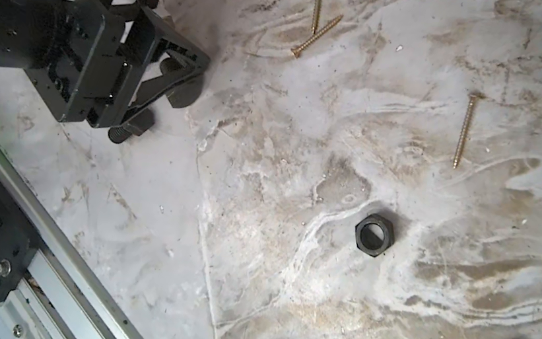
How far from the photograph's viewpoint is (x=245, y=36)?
311mm

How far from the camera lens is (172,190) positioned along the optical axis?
0.338 metres

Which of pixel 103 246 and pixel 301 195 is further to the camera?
pixel 103 246

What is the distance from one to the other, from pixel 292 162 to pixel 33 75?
0.156 meters

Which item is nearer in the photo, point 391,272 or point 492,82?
point 492,82

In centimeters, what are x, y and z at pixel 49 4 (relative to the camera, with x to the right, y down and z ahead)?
(-10.9, -7.8, 23.0)

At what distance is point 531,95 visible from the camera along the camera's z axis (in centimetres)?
22.7

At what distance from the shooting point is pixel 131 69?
248 mm

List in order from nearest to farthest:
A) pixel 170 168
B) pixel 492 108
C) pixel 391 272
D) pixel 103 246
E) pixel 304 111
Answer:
pixel 492 108 < pixel 391 272 < pixel 304 111 < pixel 170 168 < pixel 103 246

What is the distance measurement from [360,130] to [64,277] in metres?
0.274

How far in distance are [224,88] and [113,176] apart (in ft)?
0.384

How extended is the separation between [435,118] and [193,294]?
0.660 ft

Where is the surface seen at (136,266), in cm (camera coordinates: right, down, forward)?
(-9.9, 6.7, 35.3)

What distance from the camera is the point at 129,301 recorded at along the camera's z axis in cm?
35.5

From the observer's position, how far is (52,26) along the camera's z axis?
0.771ft

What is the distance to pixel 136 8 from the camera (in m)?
0.254

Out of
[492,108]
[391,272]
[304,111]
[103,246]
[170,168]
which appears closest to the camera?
[492,108]

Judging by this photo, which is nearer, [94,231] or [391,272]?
[391,272]

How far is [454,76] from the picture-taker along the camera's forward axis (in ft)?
0.806

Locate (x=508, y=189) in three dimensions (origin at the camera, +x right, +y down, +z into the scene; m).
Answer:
(0.130, 0.010, 0.232)

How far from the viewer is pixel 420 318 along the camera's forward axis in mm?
254

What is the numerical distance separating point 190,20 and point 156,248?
6.32 inches
